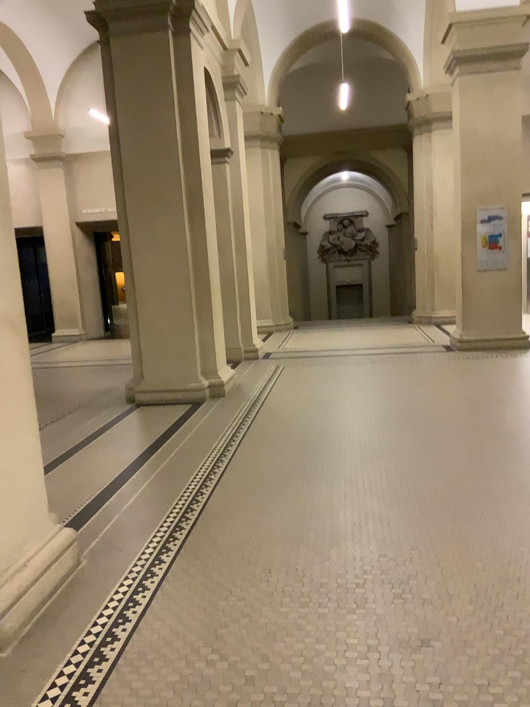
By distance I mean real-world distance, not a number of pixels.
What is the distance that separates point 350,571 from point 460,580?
19.2 inches

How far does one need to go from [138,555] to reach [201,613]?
66 cm

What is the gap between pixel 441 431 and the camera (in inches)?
186

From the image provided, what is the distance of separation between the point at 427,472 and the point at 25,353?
2613 mm

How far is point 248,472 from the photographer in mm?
4121

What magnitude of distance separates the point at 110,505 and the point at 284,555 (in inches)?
50.5

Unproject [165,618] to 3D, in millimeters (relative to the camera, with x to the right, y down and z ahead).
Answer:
(-410, 1140, 2457)

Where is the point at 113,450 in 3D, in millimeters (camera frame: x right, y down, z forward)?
(-1218, 844, 4754)

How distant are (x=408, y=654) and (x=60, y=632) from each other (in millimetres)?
1385

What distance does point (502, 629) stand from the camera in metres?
2.25

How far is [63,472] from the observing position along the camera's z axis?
431cm

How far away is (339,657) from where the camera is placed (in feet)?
7.08

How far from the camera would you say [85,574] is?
2.87 m

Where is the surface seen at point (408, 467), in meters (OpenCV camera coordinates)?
(0.99, 0.83, 4.02)

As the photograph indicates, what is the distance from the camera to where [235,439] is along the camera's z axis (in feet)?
15.9

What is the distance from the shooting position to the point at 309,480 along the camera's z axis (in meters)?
3.90

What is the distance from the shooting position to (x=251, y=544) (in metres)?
3.06
